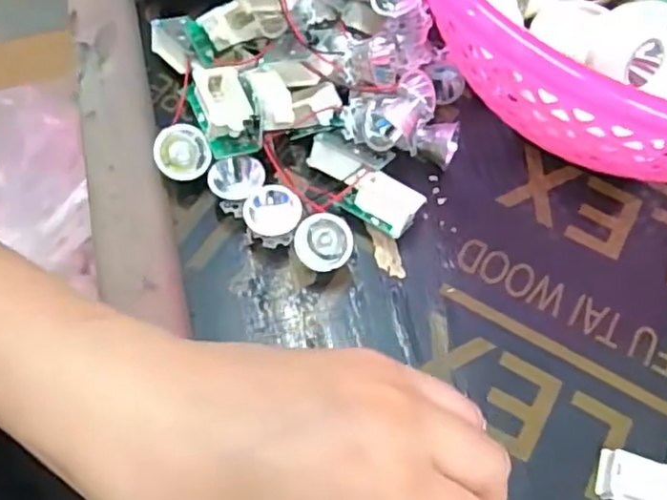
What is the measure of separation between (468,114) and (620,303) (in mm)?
118

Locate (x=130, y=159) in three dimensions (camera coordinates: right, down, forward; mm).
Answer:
(-87, -39, 280)

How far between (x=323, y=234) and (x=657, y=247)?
150 millimetres

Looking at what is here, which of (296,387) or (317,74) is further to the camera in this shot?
(317,74)

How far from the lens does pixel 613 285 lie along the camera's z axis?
26.9 cm

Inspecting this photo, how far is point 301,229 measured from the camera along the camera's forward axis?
0.854 ft

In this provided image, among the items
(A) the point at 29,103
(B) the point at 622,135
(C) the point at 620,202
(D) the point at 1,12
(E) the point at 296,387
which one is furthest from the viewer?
(D) the point at 1,12

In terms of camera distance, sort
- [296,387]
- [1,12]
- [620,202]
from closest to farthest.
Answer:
[296,387] < [620,202] < [1,12]

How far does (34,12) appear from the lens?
157.3cm

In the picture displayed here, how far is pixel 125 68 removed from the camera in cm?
31.1

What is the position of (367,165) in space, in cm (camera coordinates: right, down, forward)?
(1.5, -3.6, 27.1)

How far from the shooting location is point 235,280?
271 millimetres

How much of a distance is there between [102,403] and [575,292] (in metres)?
0.19

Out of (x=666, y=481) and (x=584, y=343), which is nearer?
(x=666, y=481)

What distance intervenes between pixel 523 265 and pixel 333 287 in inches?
3.25

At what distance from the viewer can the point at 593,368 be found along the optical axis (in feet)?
0.83

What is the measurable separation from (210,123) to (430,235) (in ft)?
0.34

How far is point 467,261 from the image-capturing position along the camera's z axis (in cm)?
27.3

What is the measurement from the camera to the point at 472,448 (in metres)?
0.18

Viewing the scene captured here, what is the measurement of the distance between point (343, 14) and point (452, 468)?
0.658 feet

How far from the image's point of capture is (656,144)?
21.9cm

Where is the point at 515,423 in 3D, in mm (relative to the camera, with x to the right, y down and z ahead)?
(71, 67, 245)

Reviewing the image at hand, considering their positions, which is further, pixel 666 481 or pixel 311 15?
pixel 311 15
